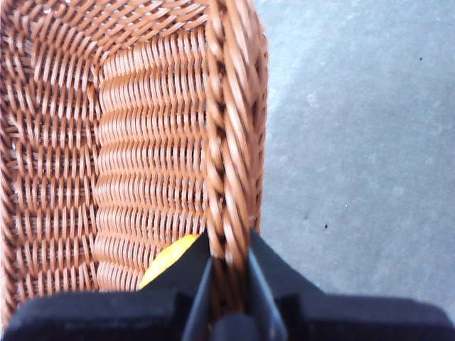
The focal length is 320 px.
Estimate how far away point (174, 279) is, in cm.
8.5
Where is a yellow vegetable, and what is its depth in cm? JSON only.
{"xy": [173, 252], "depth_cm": 16.8}
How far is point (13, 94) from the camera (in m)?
0.223
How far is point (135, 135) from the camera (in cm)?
22.6
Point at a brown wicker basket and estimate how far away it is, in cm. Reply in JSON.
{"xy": [133, 121], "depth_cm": 22.8}
